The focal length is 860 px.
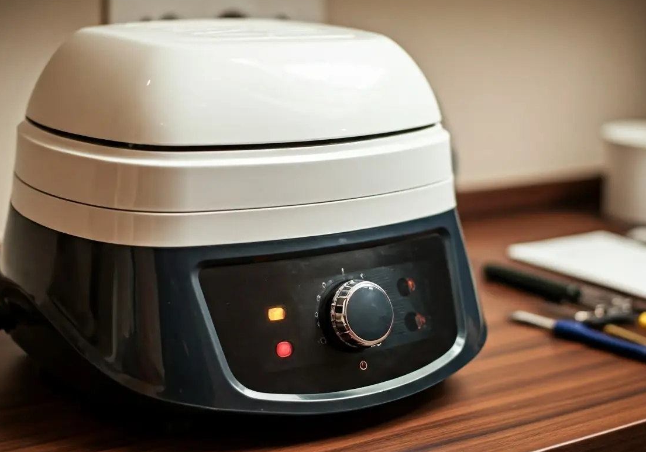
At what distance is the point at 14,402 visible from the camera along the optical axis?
1.98 feet

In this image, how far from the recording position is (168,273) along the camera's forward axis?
53 cm

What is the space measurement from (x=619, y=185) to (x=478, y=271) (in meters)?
0.31

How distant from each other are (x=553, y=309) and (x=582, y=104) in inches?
19.5

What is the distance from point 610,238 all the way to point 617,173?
5.1 inches

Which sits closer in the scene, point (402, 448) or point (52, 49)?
point (402, 448)

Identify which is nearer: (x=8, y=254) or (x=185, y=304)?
(x=185, y=304)

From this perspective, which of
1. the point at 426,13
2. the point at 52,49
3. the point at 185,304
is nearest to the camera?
the point at 185,304

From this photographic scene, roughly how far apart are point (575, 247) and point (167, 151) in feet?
2.01

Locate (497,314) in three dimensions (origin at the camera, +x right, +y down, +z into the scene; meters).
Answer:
(0.16, 0.08, 0.79)

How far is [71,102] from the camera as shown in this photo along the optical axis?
1.88 ft

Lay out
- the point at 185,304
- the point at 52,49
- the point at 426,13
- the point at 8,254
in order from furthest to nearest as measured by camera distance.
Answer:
1. the point at 426,13
2. the point at 52,49
3. the point at 8,254
4. the point at 185,304

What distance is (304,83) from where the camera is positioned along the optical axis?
1.81 feet

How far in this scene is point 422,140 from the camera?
60cm

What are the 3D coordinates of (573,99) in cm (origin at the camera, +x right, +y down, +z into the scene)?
(35, -18, 120)

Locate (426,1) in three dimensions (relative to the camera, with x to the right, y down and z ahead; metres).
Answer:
(0.12, -0.27, 1.03)

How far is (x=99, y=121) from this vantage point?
544mm

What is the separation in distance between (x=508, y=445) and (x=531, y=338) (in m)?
0.20

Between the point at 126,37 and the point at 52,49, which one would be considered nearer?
the point at 126,37

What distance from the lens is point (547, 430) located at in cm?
57

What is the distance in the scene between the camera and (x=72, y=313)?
554 mm

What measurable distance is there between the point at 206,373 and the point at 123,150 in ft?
0.48

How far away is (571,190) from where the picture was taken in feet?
3.98
